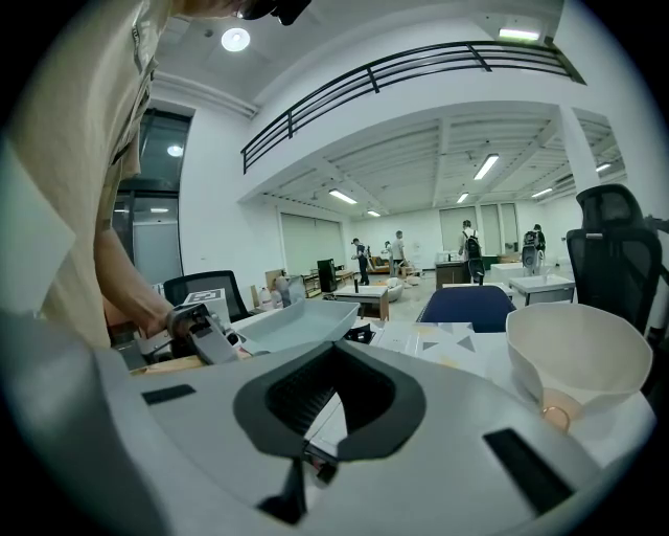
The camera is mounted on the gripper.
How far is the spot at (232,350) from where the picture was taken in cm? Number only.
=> 14
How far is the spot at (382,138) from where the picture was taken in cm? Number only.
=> 187
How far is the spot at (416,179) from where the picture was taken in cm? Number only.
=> 317
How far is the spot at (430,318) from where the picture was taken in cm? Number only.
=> 47
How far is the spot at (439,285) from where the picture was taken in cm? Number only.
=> 315
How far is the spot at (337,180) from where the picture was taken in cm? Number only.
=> 284
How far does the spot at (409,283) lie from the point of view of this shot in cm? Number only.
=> 402
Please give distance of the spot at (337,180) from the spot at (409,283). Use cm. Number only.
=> 311
